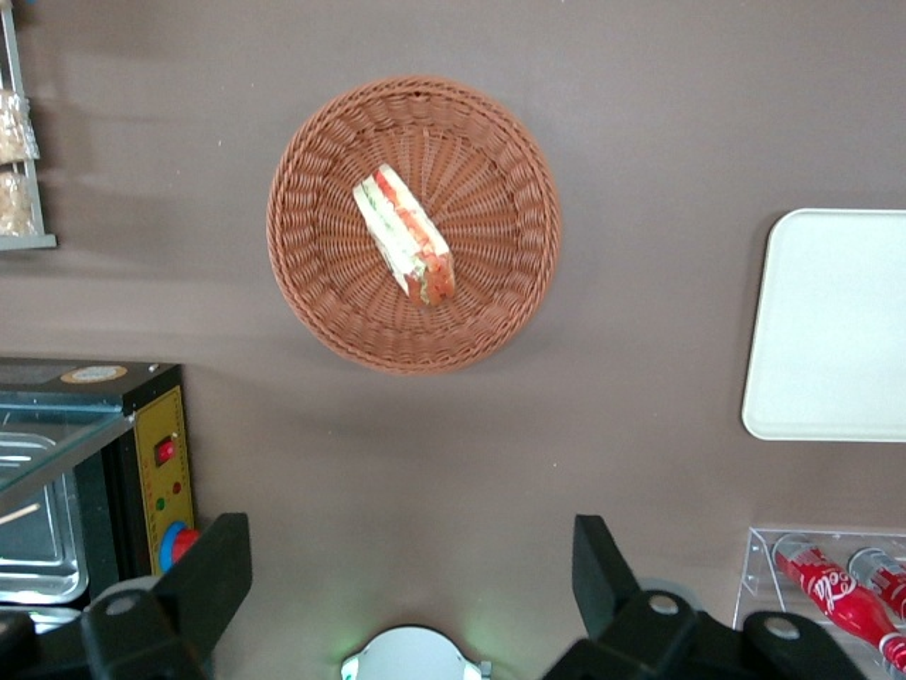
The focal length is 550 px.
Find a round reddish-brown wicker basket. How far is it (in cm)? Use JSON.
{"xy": [312, 284], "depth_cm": 58.5}
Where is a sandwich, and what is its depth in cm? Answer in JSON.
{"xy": [404, 234], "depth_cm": 50.0}
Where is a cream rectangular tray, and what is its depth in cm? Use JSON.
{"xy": [835, 326], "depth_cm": 61.8}
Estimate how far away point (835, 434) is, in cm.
64.9
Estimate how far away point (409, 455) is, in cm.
66.9
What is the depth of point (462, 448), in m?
0.666
